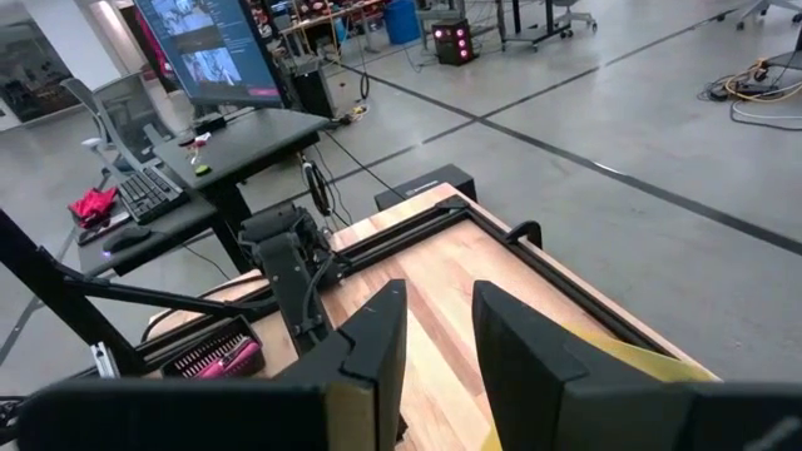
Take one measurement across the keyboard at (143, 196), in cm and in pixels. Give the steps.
Actual span ≈ 14.7 cm
Edges: (127, 207), (170, 180)
Span in pixels = √((170 - 127)² + (207 - 180)²) = 51 px
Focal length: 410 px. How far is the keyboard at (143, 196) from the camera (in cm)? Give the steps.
Distance = focal length × actual span / span in pixels = 410 × 14.7 / 51 = 118.2 cm
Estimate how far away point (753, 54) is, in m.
3.20
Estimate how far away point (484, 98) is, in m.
3.91
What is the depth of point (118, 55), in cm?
485.5
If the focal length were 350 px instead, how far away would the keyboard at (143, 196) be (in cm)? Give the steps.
Distance = focal length × actual span / span in pixels = 350 × 14.7 / 51 = 100.9 cm
